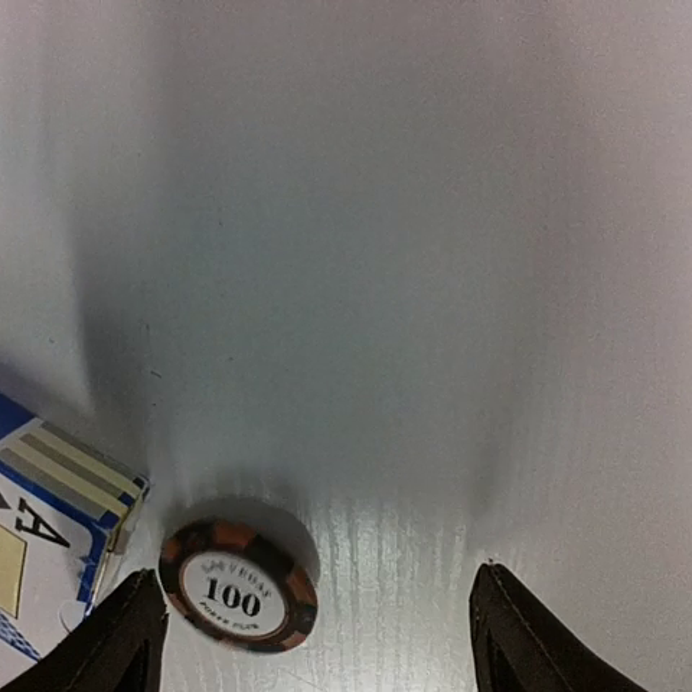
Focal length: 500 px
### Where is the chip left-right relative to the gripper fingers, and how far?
1.9 centimetres left.

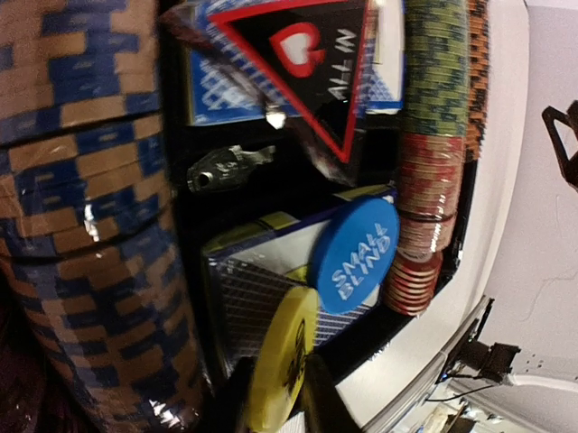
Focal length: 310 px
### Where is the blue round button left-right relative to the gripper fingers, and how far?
2.7 centimetres right.

